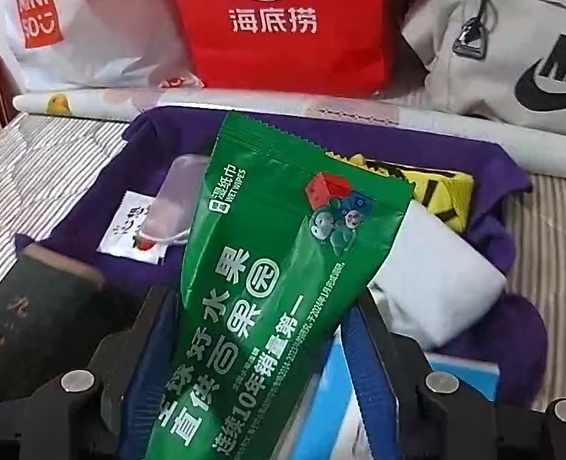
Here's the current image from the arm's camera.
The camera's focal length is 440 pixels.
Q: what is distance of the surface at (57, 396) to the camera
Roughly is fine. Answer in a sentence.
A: The surface at (57, 396) appears at a camera distance of 7cm.
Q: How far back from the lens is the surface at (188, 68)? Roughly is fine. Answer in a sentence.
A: Seen from the camera, the surface at (188, 68) lies at a depth of 51cm.
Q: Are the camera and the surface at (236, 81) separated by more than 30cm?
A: Yes.
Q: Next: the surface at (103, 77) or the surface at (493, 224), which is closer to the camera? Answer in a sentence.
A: Between the surface at (103, 77) and the surface at (493, 224), the one more in the foreground is the surface at (493, 224).
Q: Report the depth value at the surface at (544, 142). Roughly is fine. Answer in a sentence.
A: The distance from the camera to the surface at (544, 142) is 34cm.
